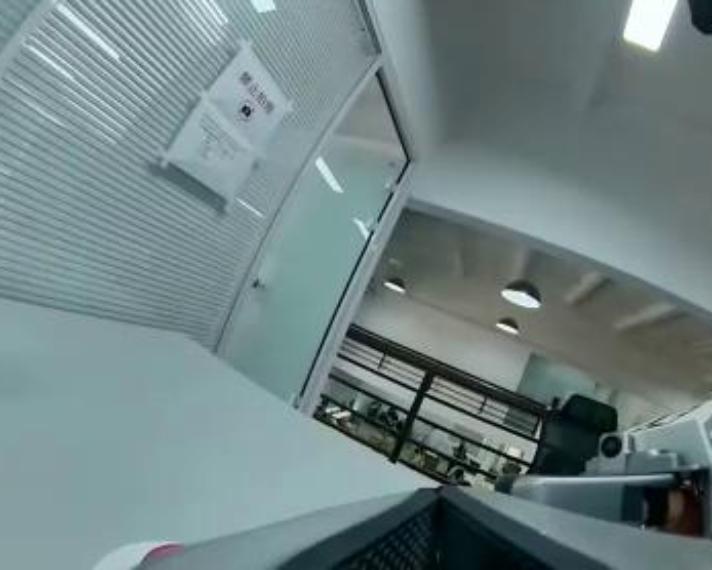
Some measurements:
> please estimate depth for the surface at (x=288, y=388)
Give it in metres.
2.06
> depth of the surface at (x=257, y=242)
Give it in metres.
1.40
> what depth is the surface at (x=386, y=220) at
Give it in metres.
2.34
